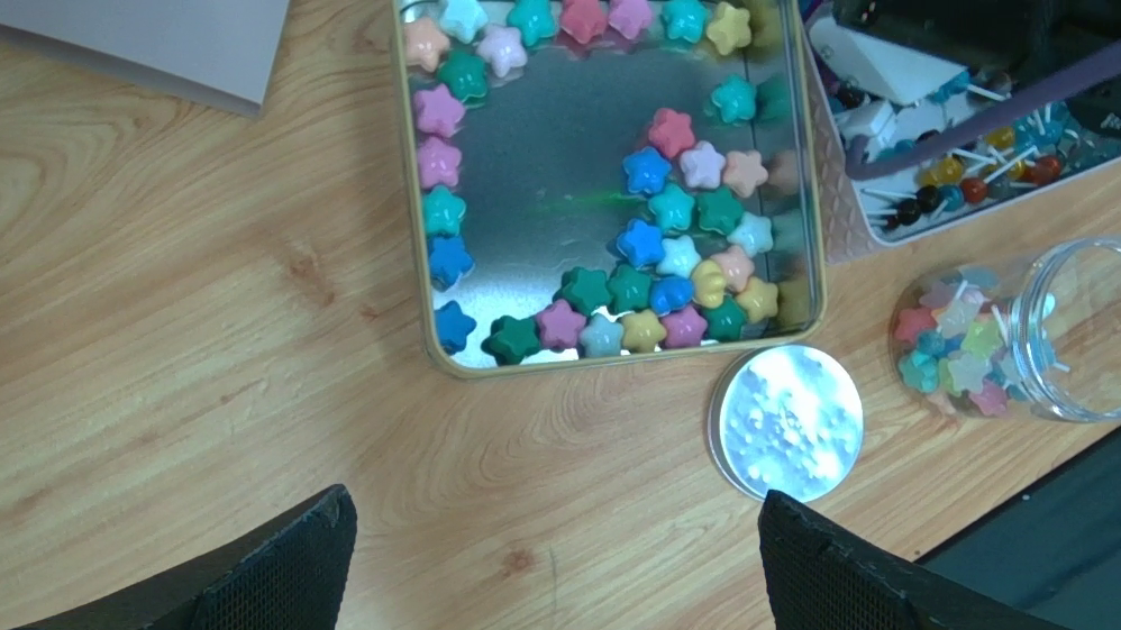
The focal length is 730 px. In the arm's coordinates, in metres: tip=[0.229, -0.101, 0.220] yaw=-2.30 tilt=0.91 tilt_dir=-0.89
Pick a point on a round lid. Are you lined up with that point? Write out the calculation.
Round lid: at (785, 417)
Where the gripper would land if lowered straight down: (469, 455)
Offset right in the image ≈ 0.165 m
Offset up in the image ≈ 0.021 m
Image right, in the arm's axes = (cos(yaw), sin(yaw)) = (cos(-2.30), sin(-2.30)) = (-0.666, -0.746)
Image up, in the arm's axes = (-sin(yaw), cos(yaw)) = (0.746, -0.666)
Move = offset right × image right + offset up × image up = 0.165 × (-0.666, -0.746) + 0.021 × (0.746, -0.666) = (-0.094, -0.137) m
Target = tip + move = (0.229, -0.101) + (-0.094, -0.137) = (0.135, -0.238) m
Distance to move = √((-0.094)² + (-0.137)²) = 0.166 m
Lined up (within 0.02 m)? 0.166 ≥ 0.02, so no
